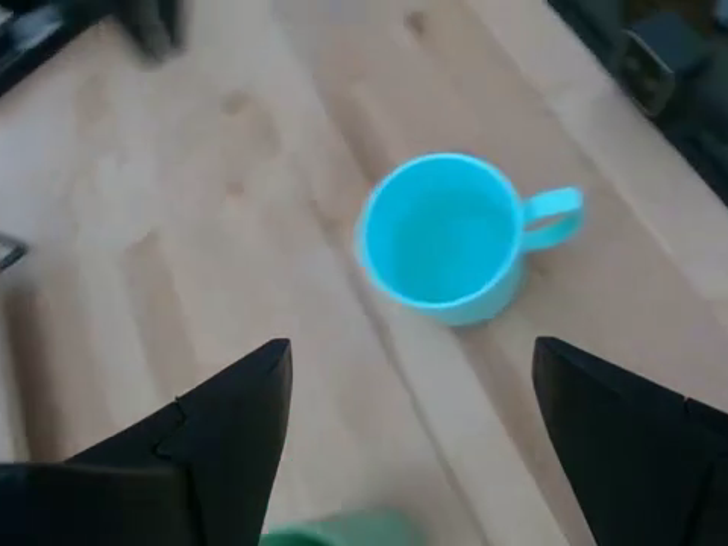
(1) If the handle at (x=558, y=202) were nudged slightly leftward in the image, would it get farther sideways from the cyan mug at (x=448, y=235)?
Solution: no
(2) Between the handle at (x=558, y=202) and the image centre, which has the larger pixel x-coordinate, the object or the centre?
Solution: the object
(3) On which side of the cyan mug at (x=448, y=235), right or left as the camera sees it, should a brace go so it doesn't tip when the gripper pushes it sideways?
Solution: right
